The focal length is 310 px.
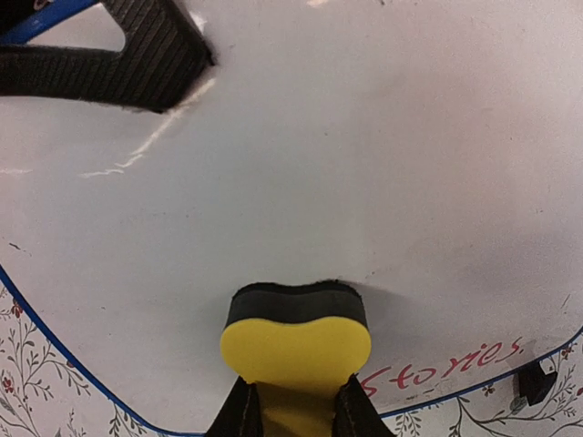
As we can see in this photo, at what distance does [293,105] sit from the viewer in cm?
6.0

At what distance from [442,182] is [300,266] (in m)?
0.043

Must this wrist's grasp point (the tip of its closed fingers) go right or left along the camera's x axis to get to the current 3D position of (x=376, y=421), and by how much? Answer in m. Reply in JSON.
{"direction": "right", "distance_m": 0.019}

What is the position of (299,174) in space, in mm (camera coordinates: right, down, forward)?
(1, -10, 69)

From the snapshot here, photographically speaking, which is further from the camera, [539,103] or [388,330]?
[388,330]

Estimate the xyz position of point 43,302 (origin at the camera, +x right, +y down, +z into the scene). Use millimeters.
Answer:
(-93, 32, 87)

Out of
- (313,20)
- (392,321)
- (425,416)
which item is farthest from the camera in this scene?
(425,416)

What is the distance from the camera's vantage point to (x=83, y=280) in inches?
3.22

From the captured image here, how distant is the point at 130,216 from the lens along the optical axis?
0.071 m

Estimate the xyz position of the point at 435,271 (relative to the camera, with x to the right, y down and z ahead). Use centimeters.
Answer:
(4.4, 1.7, 8.8)

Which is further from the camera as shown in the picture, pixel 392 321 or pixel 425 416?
pixel 425 416

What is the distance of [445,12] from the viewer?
50mm

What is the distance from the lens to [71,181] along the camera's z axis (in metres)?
0.065

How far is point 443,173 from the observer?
2.78 inches

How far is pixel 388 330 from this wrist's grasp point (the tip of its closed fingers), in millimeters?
36

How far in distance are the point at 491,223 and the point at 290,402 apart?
0.259 feet

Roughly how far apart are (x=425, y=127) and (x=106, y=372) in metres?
0.154

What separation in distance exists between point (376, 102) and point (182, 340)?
0.095 m

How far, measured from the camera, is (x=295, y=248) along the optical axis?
3.13 inches

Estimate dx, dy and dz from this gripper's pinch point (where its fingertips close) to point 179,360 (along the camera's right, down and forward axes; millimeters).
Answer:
(-45, 2, 11)

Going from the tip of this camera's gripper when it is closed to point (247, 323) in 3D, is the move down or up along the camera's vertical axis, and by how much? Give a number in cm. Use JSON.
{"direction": "up", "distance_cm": 2.7}

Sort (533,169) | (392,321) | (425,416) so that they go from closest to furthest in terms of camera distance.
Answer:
(533,169) < (392,321) < (425,416)

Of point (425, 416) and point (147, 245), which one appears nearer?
point (147, 245)

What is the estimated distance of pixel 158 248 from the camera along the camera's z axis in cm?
7.7

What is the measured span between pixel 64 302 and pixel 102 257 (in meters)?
0.034

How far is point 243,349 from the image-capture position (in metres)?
0.073
